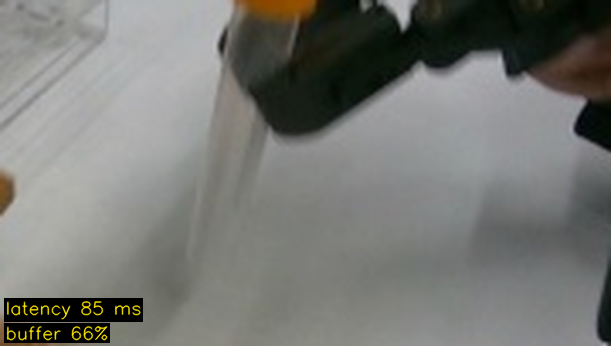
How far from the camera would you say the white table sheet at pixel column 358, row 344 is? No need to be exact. 287 mm
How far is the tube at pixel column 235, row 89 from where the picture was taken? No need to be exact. 192 mm
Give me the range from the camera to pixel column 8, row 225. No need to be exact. 289 mm
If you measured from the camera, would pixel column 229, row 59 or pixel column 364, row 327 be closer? Pixel column 229, row 59
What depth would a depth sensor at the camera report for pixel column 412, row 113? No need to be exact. 410 mm
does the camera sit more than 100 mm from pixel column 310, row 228 Yes
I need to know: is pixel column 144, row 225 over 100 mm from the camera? Yes
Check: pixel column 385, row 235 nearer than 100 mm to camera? No
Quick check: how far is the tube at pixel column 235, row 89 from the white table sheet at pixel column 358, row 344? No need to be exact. 134 mm
